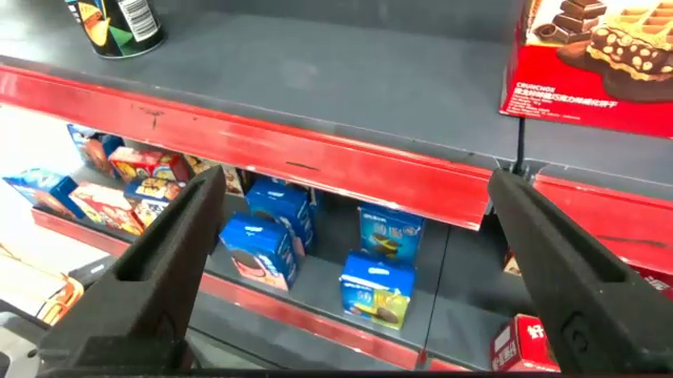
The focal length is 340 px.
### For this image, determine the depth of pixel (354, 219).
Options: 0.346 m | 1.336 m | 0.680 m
0.680 m

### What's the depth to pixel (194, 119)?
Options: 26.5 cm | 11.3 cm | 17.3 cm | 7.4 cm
26.5 cm

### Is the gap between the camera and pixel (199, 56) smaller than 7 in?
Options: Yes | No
No

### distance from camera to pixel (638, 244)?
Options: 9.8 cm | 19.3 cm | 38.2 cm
19.3 cm

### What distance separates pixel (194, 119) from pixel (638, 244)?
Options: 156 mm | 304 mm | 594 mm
304 mm

